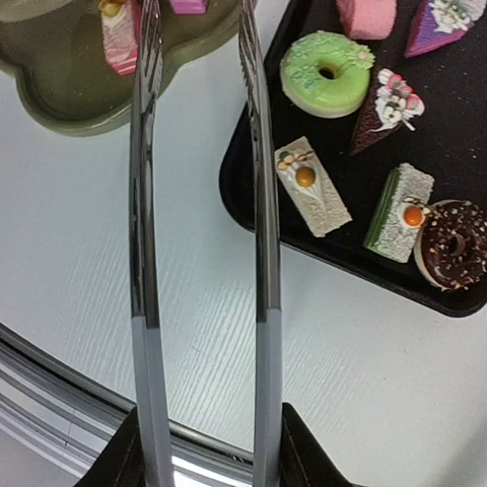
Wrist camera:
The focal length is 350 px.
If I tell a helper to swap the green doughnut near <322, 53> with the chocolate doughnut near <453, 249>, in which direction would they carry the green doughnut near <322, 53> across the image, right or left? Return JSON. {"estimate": "right"}
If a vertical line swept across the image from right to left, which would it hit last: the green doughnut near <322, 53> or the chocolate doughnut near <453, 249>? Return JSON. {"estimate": "the green doughnut"}
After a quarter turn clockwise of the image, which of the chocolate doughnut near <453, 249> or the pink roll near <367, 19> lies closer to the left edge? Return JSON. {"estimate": "the chocolate doughnut"}
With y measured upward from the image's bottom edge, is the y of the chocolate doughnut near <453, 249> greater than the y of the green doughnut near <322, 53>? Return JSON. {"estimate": "no"}
